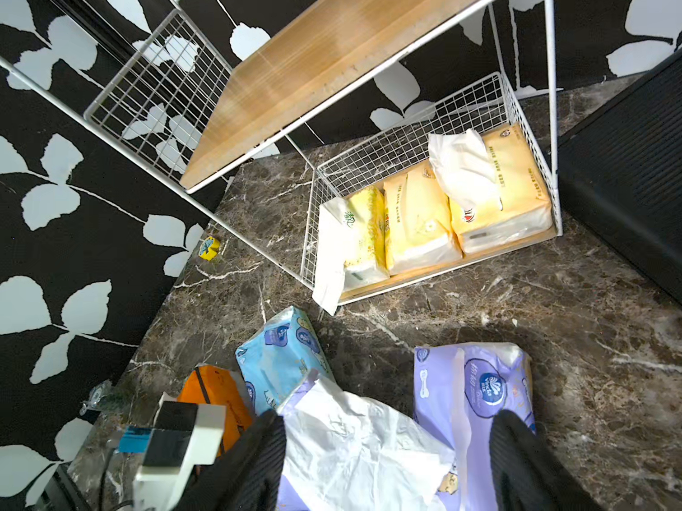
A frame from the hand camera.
[request] How far is it, along the gripper's heading, from the fingertips to the pale yellow pack at column 506, row 220, in millimeters?
[reply] 229
[request] In which lateral direction, left or right, does the white tissue at column 461, row 160 sit relative to the gripper?
[reply] right
[request] Horizontal alignment with the lavender tissue pack at column 473, row 380 requires moving which way, left or right?
[reply] right
[request] Along the line the hand is pointing, how far ahead of the fingertips does the lavender tissue pack at column 473, row 380 lie, in millimeters?
[reply] 116
[request] Which side of the fingers is the pale yellow pack at column 506, row 220 on, and how far over, in millimeters?
[reply] 124 right
[request] How much farther forward along the gripper's axis is the white tissue at column 461, row 160 than the fingertips, in millimeters?
[reply] 297
